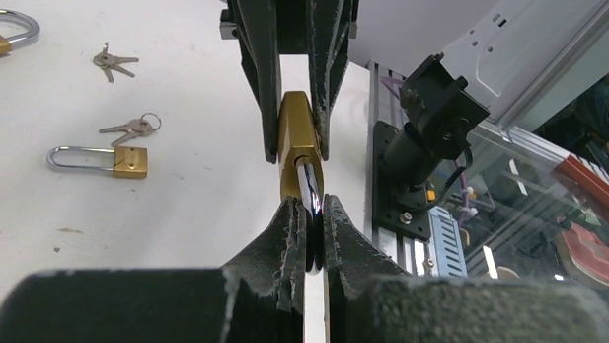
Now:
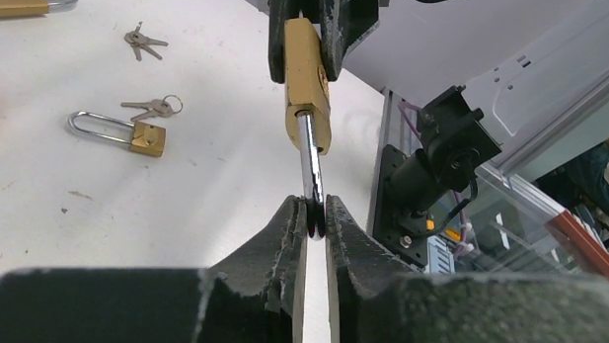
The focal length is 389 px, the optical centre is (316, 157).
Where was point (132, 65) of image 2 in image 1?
[105, 89]
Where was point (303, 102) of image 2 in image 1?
moved
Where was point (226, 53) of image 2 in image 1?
[200, 57]
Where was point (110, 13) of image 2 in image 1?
[74, 38]
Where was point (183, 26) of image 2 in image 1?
[151, 37]
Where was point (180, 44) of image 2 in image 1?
[151, 57]
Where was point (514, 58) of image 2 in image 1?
[489, 18]
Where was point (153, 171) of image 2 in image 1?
[140, 193]
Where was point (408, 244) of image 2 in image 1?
[408, 220]
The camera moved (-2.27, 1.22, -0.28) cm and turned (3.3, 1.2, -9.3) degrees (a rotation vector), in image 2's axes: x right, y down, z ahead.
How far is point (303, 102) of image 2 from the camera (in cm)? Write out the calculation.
Match in image 1: it moved, so can't triangulate
Depth ≈ 13.7 cm
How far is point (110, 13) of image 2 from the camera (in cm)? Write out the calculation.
Match in image 1: (74, 38)
Lens distortion: small
With the camera's turn undone = (74, 38) rotated by (-3.3, -1.2, 9.3) degrees = (88, 23)
Shift in x = 88 - 110 = -22 px
Pixels from centre = 88 - 316 = -228 px
Depth = (focal length · move right - pixels from centre · move ahead) / shift = (389 · (-2.27) - (-228) · (-0.28)) / (-22) = (-883.03 - 63.84) / (-22) = -946.87 / (-22) = 43.0 cm
